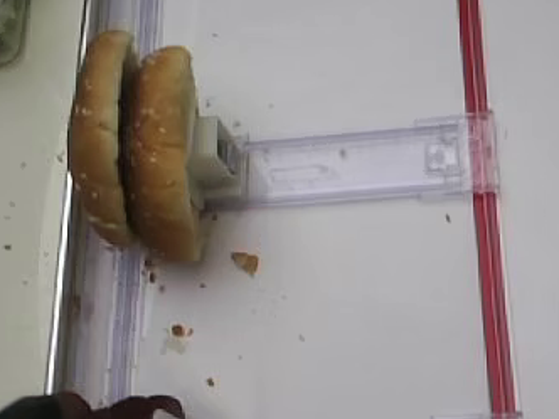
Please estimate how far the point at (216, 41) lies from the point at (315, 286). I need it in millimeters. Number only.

143

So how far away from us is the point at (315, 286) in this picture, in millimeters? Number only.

363

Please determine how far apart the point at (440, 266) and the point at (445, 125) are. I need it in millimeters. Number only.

69

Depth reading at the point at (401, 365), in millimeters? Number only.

341

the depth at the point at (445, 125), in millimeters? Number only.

378

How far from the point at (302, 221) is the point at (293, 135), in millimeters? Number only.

45

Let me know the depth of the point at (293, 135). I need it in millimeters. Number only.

395

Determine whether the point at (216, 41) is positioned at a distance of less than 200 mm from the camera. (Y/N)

N

